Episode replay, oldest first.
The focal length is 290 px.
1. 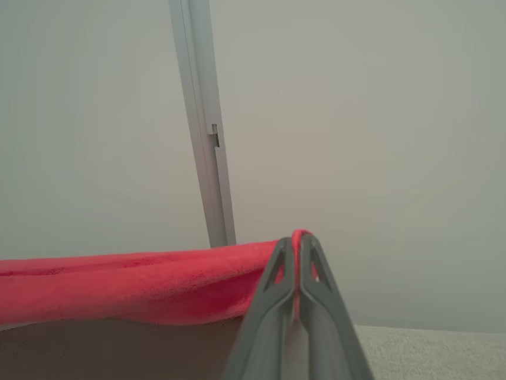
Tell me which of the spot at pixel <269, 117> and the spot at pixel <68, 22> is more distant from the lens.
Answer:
the spot at pixel <68, 22>
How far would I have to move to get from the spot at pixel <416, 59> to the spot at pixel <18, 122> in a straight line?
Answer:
67.8 centimetres
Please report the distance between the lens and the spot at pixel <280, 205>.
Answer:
47.4 centimetres
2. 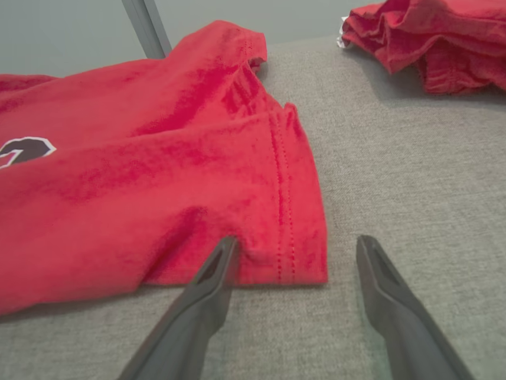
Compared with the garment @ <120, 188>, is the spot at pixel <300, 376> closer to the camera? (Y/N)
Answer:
Y
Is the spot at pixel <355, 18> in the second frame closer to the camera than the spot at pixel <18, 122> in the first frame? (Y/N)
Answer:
Y
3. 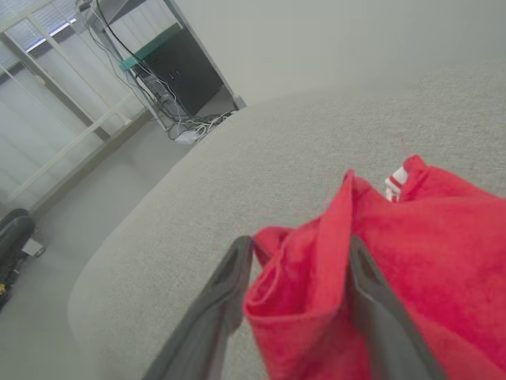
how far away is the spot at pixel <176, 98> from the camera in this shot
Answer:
222.9 centimetres
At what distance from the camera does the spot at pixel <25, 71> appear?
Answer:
237.9 centimetres
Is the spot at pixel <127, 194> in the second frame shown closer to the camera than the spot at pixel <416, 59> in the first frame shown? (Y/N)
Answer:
Y
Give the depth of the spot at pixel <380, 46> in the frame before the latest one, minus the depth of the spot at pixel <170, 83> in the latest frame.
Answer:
-196.2 centimetres
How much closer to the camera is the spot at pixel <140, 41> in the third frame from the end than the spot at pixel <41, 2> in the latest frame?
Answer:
178.5 centimetres
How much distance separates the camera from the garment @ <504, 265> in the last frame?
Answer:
11.2 centimetres
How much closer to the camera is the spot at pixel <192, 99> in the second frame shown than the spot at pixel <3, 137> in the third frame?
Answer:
221.5 centimetres
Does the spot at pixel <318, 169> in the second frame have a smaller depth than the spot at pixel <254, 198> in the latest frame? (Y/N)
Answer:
Y
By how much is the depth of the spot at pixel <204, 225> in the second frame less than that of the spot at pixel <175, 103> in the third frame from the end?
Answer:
37.5 centimetres
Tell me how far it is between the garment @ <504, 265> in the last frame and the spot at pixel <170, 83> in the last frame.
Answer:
228.5 centimetres
